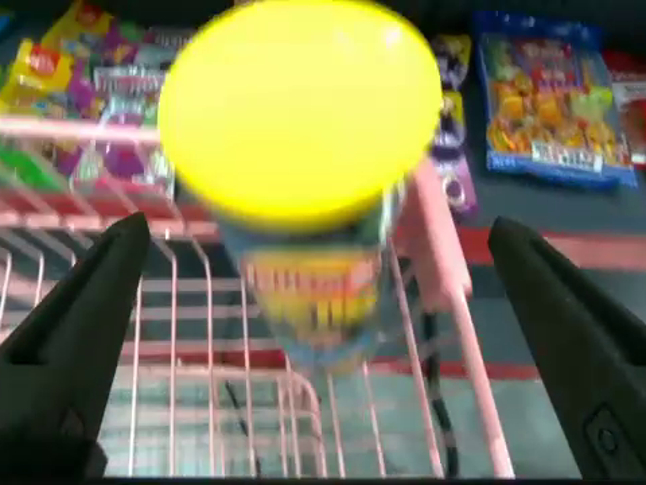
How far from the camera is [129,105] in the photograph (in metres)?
0.435

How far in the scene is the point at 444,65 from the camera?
0.533m

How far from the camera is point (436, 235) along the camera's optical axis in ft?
0.657

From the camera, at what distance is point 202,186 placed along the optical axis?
9.9 cm

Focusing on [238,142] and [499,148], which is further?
[499,148]

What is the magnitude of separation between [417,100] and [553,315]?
2.26 inches

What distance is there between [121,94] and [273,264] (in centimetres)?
41.2

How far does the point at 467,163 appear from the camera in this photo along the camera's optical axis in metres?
0.485

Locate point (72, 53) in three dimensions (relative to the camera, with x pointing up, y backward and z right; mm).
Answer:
(217, -477, -287)

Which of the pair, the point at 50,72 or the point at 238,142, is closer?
the point at 238,142

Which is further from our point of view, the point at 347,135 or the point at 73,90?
the point at 73,90

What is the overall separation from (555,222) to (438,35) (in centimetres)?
27.7

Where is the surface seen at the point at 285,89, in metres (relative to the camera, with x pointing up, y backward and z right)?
(0.036, -0.104, -0.009)

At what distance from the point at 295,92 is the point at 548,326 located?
0.263 ft

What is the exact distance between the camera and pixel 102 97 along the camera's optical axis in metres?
0.449

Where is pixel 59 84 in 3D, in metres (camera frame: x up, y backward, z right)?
(0.173, -0.454, -0.288)

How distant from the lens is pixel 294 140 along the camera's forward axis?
0.100 metres

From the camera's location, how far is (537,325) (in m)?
0.108

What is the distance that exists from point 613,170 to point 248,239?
492 millimetres

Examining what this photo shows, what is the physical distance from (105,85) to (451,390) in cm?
80.3

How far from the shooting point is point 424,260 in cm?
20.8
